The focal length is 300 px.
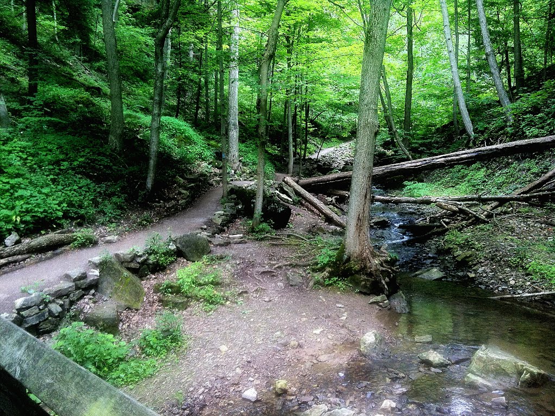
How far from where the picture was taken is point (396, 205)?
14.5 metres

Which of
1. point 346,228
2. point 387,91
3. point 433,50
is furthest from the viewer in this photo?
point 433,50

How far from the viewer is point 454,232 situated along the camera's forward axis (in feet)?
32.6

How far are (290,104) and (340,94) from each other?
3.32 metres

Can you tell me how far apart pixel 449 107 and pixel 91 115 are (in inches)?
811

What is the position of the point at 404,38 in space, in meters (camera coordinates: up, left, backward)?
(10.84, -8.12, -19.09)

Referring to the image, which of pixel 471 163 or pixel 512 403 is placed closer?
pixel 512 403

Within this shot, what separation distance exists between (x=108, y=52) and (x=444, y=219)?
43.1 feet

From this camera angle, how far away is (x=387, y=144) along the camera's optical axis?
2175 centimetres

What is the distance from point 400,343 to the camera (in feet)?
16.5

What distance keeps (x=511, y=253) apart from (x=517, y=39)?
12.4m

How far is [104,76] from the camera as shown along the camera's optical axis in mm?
15951

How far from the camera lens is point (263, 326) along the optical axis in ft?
18.4

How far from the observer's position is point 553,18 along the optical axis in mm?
13833

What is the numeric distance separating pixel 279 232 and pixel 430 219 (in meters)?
6.00

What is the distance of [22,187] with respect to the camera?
7.20 m

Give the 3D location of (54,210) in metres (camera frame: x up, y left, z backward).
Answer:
(-0.06, 5.51, -7.39)

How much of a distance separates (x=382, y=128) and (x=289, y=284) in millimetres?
16861

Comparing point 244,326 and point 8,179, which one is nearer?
point 244,326

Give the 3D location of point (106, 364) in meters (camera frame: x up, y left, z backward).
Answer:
(-2.21, 2.42, -4.24)

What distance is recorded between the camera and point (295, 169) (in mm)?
19061

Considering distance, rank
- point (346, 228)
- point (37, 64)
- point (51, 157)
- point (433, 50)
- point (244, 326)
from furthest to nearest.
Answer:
point (433, 50), point (37, 64), point (51, 157), point (346, 228), point (244, 326)

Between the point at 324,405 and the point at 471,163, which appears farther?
the point at 471,163
